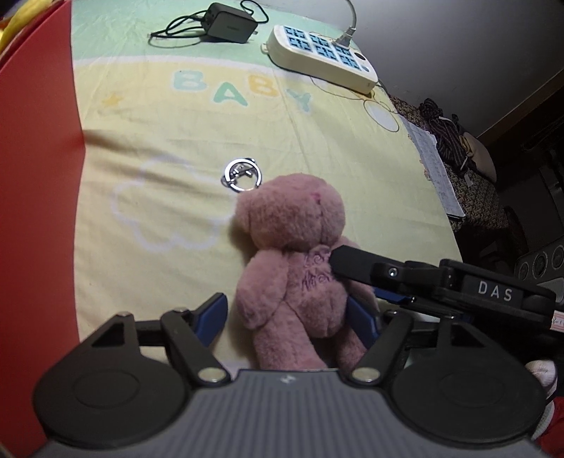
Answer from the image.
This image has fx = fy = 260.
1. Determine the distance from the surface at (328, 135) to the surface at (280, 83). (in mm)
Straight-line distance, the surface at (328, 135) to the surface at (280, 83): 90 mm.
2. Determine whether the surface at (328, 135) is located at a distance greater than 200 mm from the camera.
Yes
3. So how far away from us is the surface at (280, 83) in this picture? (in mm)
The estimated depth of the surface at (280, 83) from the camera is 275 mm.
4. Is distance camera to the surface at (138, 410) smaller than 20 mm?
No
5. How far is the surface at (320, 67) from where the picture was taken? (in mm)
The z-distance from the camera to the surface at (320, 67) is 294 mm.
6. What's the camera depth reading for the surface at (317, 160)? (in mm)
The distance from the camera to the surface at (317, 160) is 245 mm.
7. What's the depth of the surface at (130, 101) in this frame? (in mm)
The surface at (130, 101) sits 183 mm from the camera.
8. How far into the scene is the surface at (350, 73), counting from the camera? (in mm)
The z-distance from the camera to the surface at (350, 73) is 307 mm.
